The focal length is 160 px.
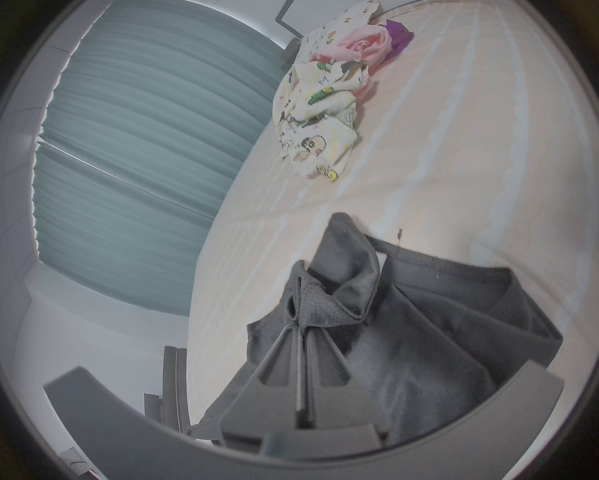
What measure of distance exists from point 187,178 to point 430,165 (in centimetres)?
166.1

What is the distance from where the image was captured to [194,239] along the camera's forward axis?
1.55 m

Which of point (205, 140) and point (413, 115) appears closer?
point (413, 115)

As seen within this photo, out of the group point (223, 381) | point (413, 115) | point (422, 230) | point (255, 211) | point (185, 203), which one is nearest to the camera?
point (422, 230)

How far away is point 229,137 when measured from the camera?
1.21 m

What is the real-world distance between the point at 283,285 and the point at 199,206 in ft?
5.15

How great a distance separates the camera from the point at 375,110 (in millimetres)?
185

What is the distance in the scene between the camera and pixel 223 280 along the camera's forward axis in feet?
1.41

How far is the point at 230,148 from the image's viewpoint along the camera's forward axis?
4.129 feet

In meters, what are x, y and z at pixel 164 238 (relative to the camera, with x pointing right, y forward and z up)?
(-1.419, 1.404, 0.014)

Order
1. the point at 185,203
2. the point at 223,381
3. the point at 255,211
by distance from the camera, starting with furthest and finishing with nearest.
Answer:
the point at 185,203, the point at 255,211, the point at 223,381

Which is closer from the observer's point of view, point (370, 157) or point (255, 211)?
point (370, 157)

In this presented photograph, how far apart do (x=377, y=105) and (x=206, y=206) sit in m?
1.61

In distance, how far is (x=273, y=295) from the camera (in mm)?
221

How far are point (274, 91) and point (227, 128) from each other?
0.55 metres

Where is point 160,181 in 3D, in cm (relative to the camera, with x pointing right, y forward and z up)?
(-124.6, 112.6, 53.0)

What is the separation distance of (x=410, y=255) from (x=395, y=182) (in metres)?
0.07

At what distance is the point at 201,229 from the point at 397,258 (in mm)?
1787

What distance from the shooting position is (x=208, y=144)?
46.00 inches

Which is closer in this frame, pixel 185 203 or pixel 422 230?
pixel 422 230

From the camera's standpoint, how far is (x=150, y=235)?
1.31 m

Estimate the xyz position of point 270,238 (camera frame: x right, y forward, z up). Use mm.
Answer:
(-52, 286, 3)

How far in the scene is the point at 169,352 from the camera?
4.562ft
